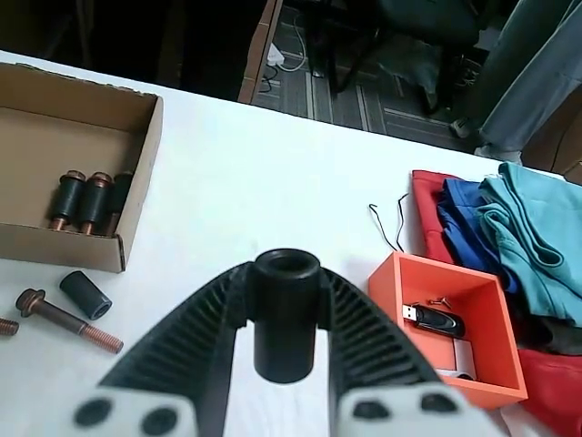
<question>Work out which of the sleeve at (285, 313) and the point at (380, 368) is closer to the camera.
(1) the point at (380, 368)
(2) the sleeve at (285, 313)</question>
<answer>(1)</answer>
<question>Work out which of the point at (200, 127) and the point at (449, 16) is closer to the camera.
(1) the point at (200, 127)
(2) the point at (449, 16)</question>
<answer>(1)</answer>
<question>Work out which of the point at (309, 63) and the point at (457, 292) is closer to the camera.
(1) the point at (309, 63)
(2) the point at (457, 292)</question>
<answer>(2)</answer>
<question>Work out which of the point at (10, 27) and the point at (331, 99) is closer to the camera.
(1) the point at (10, 27)
(2) the point at (331, 99)</question>
<answer>(1)</answer>
<question>How far apart are the sleeve at (285, 313) and the point at (309, 63) in real space, point to point?
(1) 169.1 centimeters
(2) 326.2 centimeters</question>
<answer>(1)</answer>
